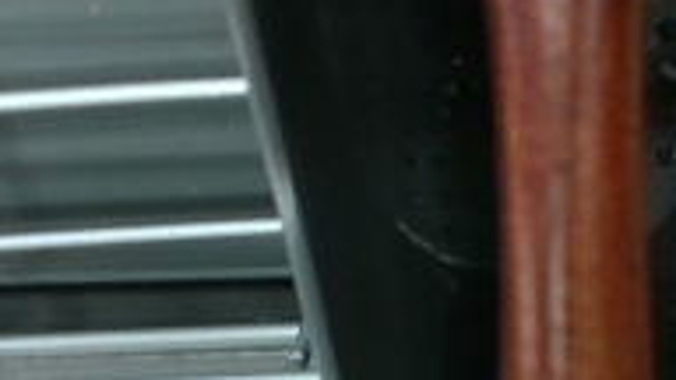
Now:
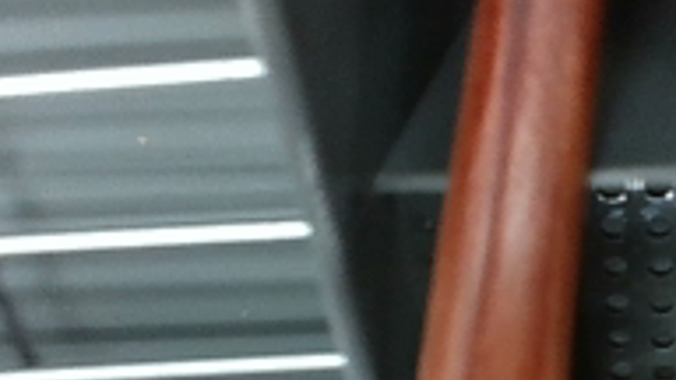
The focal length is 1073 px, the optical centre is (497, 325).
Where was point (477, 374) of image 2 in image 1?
moved
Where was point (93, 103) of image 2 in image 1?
out of view
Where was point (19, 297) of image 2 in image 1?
out of view
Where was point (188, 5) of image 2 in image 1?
out of view
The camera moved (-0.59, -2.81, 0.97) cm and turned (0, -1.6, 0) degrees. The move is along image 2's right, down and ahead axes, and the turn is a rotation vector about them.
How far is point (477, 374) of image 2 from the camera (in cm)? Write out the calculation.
Same point in image 1: it moved, so can't triangulate
Estimated depth ≈ 7.8 cm
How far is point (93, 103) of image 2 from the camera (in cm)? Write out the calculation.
Same point in image 1: out of view, so can't triangulate
Estimated depth ≈ 20.8 cm
